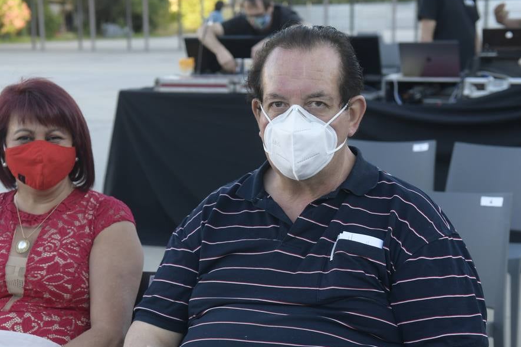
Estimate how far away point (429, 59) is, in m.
5.461
